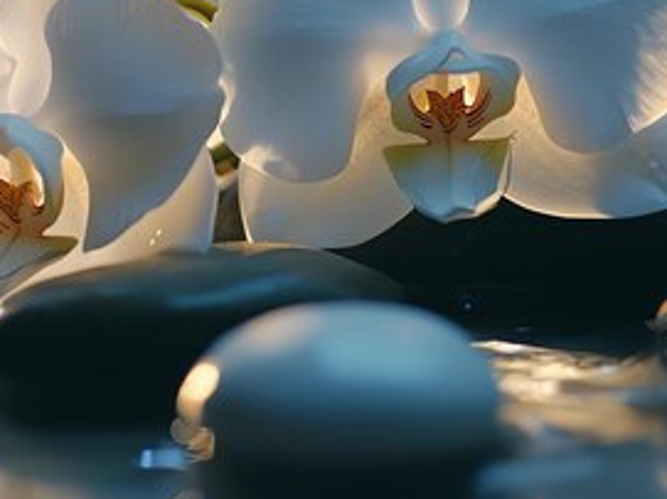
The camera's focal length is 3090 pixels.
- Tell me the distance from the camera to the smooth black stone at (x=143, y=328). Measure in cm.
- 54.8 cm
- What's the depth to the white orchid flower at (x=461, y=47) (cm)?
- 54.8 cm
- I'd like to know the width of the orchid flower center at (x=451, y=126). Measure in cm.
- 2.1 cm
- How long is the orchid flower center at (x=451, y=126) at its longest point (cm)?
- 3.3 cm
